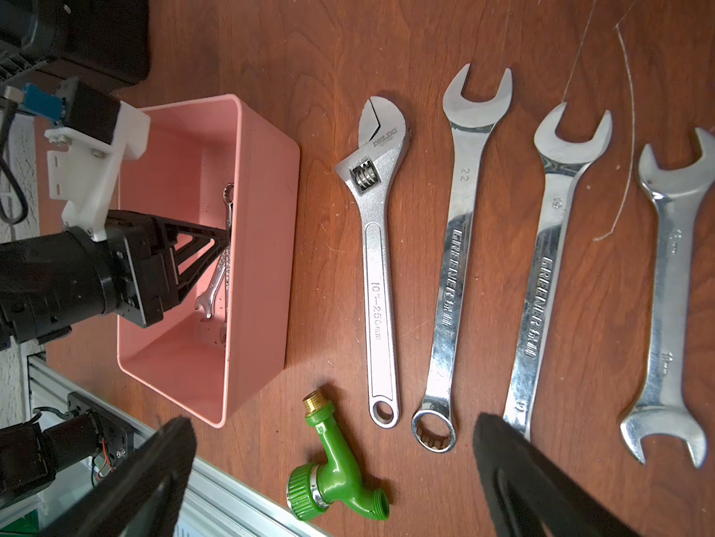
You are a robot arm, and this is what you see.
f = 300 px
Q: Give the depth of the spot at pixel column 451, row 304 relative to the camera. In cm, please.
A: 22 cm
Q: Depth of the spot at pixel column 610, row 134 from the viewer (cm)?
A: 18 cm
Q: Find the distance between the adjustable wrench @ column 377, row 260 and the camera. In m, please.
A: 0.24 m
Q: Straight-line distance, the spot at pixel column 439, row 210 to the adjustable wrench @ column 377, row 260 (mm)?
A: 58 mm
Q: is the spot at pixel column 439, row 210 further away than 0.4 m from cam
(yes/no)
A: No
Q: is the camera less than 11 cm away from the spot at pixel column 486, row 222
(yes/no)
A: No
